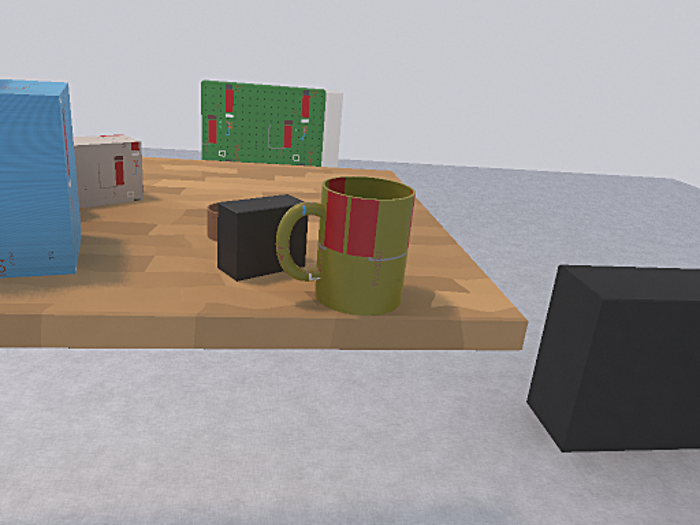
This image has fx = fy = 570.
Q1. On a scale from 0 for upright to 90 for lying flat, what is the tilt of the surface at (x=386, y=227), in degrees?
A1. 0°

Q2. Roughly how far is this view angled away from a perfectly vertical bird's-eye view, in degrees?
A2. 69°

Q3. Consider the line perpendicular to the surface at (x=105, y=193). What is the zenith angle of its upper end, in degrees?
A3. 90°

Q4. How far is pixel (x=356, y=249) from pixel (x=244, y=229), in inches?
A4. 4.0 inches

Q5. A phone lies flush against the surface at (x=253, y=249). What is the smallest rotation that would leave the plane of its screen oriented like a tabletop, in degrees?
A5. 90°

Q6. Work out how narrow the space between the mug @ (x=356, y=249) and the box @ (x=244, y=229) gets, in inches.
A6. 1.4 inches

